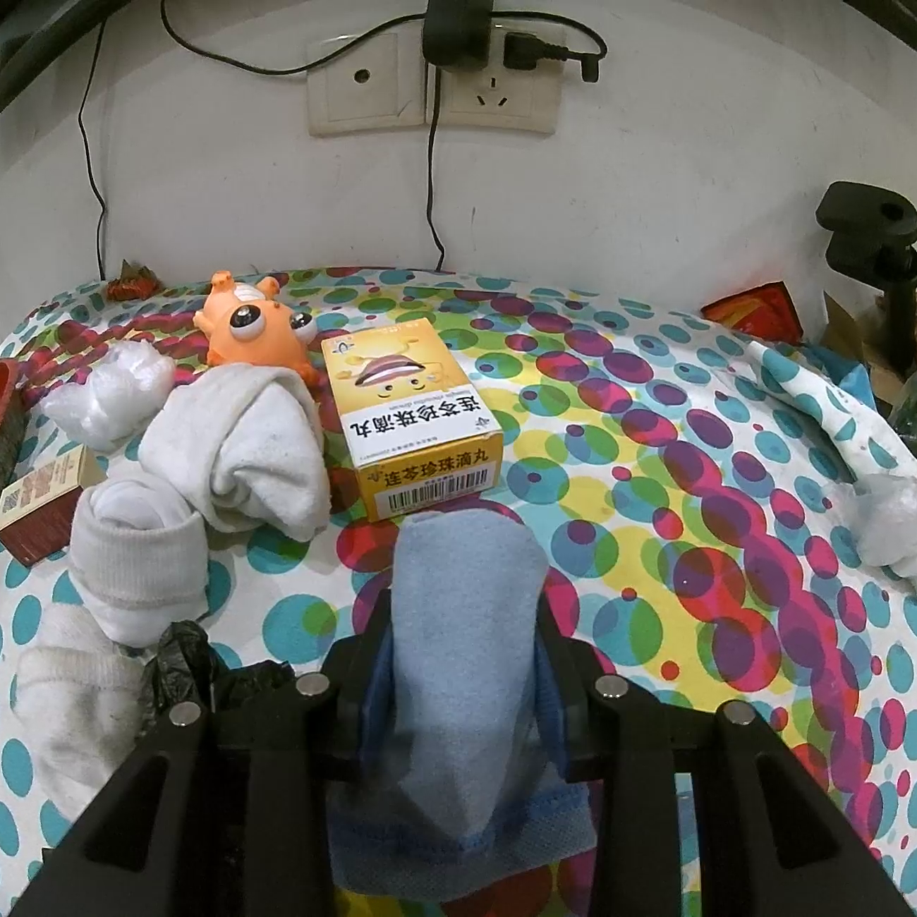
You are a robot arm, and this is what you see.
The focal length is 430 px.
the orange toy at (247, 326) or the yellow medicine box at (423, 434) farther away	the orange toy
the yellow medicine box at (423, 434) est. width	0.050 meters
